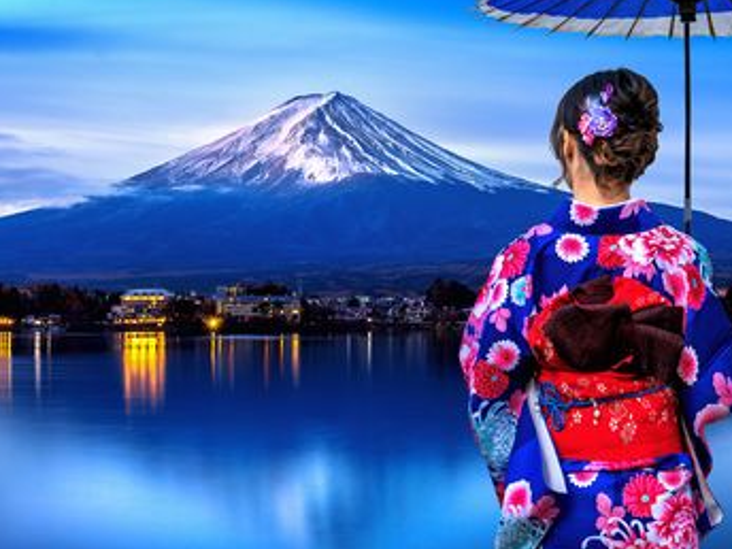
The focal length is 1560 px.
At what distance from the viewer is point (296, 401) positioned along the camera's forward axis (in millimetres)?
27083

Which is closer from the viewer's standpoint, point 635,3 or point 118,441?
point 635,3

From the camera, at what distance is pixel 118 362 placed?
44.7m

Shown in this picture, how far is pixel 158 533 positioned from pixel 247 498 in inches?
89.4

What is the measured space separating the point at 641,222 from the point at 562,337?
0.26 m

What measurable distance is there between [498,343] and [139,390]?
2768cm

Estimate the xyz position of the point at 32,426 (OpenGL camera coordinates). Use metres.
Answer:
(-4.49, -2.05, -20.95)

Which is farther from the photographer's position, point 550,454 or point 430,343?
point 430,343

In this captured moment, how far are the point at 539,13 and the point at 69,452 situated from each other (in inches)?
520

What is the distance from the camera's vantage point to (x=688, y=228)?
13.2ft

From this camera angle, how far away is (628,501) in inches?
110

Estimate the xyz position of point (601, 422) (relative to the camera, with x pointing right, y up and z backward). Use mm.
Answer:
(417, -262, -2785)

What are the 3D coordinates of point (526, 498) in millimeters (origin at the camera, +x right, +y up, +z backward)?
(287, -402, -2804)

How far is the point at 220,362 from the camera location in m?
45.5

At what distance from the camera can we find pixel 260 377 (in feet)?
118

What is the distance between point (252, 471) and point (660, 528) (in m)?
12.7

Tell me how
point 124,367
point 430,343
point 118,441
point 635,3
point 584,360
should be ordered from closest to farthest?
1. point 584,360
2. point 635,3
3. point 118,441
4. point 124,367
5. point 430,343

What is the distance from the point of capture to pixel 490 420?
2.89m

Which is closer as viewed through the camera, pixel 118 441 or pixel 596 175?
pixel 596 175

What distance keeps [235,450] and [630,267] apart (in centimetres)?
1514

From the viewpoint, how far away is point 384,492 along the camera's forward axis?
1317cm

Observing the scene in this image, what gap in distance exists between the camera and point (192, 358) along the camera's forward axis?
49.4 metres

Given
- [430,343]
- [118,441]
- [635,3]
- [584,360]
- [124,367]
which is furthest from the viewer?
[430,343]
